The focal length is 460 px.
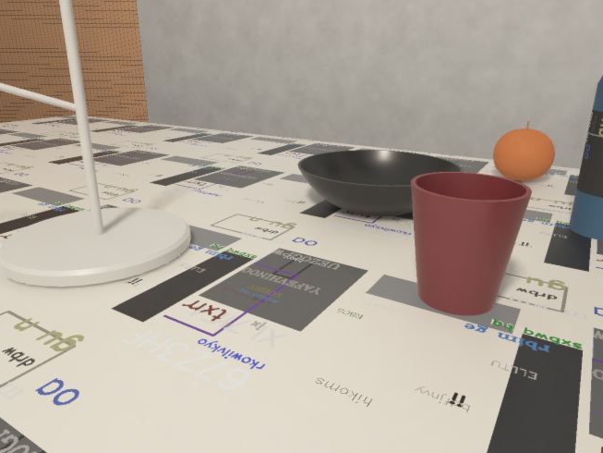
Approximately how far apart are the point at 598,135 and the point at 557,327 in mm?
216

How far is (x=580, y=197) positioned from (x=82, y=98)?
17.75 inches

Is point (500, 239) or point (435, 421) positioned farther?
point (500, 239)

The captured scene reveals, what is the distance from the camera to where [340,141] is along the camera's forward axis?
1.21 m

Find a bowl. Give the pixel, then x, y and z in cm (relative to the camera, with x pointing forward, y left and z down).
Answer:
(370, 174), at (58.9, -8.9, -6.7)

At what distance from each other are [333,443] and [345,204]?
0.966 feet

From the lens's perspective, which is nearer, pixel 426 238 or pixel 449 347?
pixel 449 347

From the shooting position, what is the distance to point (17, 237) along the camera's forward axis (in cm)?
39.4

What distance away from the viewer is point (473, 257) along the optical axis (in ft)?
0.93

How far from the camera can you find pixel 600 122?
1.347ft

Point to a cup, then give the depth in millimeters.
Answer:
[464, 238], 280 millimeters

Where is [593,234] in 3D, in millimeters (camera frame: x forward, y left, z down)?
(433, -272, 7)

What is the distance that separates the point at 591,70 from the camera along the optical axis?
881 mm

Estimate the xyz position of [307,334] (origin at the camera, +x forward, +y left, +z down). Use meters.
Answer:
(0.284, -0.004, 0.066)

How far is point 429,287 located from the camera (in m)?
0.31

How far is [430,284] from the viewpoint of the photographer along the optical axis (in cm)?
30.8

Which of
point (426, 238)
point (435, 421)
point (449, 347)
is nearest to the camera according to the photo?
point (435, 421)

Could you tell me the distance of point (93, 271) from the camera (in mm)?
336

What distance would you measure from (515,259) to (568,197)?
233 millimetres
